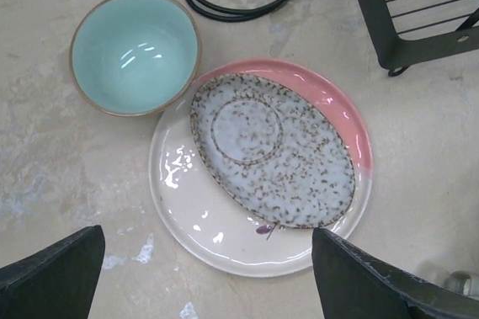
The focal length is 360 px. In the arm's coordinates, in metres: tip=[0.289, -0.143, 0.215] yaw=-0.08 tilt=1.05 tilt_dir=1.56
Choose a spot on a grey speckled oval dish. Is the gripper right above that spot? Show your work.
Grey speckled oval dish: at (273, 151)
Going straight down, the gripper lands at: (236, 243)
Error right in the picture ≈ 0.034 m
Error up in the picture ≈ 0.086 m
Picture right, in the arm's axes = (cos(yaw), sin(yaw)) = (cos(-0.08), sin(-0.08)) = (0.997, -0.080)
Picture up, in the arm's axes = (-sin(yaw), cos(yaw)) = (0.080, 0.997)
Move = error right × picture right + error up × picture up = 0.034 × (0.997, -0.080) + 0.086 × (0.080, 0.997) = (0.041, 0.083) m
New position = tip + move = (0.289, -0.143) + (0.041, 0.083) = (0.330, -0.060) m
Length of the move = √(0.041² + 0.083²) = 0.093 m
Lined up (within 0.02 m)? 0.093 ≥ 0.02, so no
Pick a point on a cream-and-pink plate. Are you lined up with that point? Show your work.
Cream-and-pink plate: at (223, 234)
Going straight down, the gripper lands at: (236, 243)
Error right in the picture ≈ -0.013 m
Error up in the picture ≈ 0.009 m
Picture right, in the arm's axes = (cos(yaw), sin(yaw)) = (cos(-0.08), sin(-0.08)) = (0.997, -0.080)
Picture up, in the arm's axes = (-sin(yaw), cos(yaw)) = (0.080, 0.997)
Move = error right × picture right + error up × picture up = -0.013 × (0.997, -0.080) + 0.009 × (0.080, 0.997) = (-0.012, 0.010) m
New position = tip + move = (0.289, -0.143) + (-0.012, 0.010) = (0.277, -0.133) m
Length of the move = √((-0.012)² + 0.010²) = 0.016 m
Lined up (within 0.02 m)? 0.016 < 0.02, so yes
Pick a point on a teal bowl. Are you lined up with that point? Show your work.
Teal bowl: at (134, 55)
Going straight down, the gripper lands at: (236, 243)
Error right in the picture ≈ -0.099 m
Error up in the picture ≈ 0.179 m
Picture right, in the arm's axes = (cos(yaw), sin(yaw)) = (cos(-0.08), sin(-0.08)) = (0.997, -0.080)
Picture up, in the arm's axes = (-sin(yaw), cos(yaw)) = (0.080, 0.997)
Move = error right × picture right + error up × picture up = -0.099 × (0.997, -0.080) + 0.179 × (0.080, 0.997) = (-0.084, 0.186) m
New position = tip + move = (0.289, -0.143) + (-0.084, 0.186) = (0.205, 0.043) m
Length of the move = √((-0.084)² + 0.186²) = 0.204 m
Lined up (within 0.02 m)? 0.204 ≥ 0.02, so no
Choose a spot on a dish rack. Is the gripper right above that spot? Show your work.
Dish rack: at (441, 13)
Going straight down, the gripper lands at: (236, 243)
Error right in the picture ≈ 0.205 m
Error up in the picture ≈ 0.226 m
Picture right, in the arm's axes = (cos(yaw), sin(yaw)) = (cos(-0.08), sin(-0.08)) = (0.997, -0.080)
Picture up, in the arm's axes = (-sin(yaw), cos(yaw)) = (0.080, 0.997)
Move = error right × picture right + error up × picture up = 0.205 × (0.997, -0.080) + 0.226 × (0.080, 0.997) = (0.222, 0.209) m
New position = tip + move = (0.289, -0.143) + (0.222, 0.209) = (0.511, 0.066) m
Length of the move = √(0.222² + 0.209²) = 0.305 m
Lined up (within 0.02 m)? 0.305 ≥ 0.02, so no
